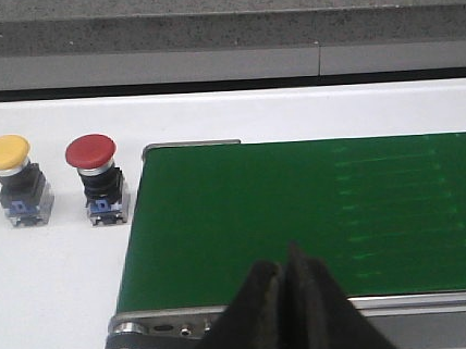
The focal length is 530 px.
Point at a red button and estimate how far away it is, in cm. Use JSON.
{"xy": [89, 151], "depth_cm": 42.3}
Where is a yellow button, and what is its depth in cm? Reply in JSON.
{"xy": [4, 152], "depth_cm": 42.3}
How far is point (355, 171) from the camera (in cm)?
41.1
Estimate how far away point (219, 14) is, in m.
0.53
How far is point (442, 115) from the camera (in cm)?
56.4
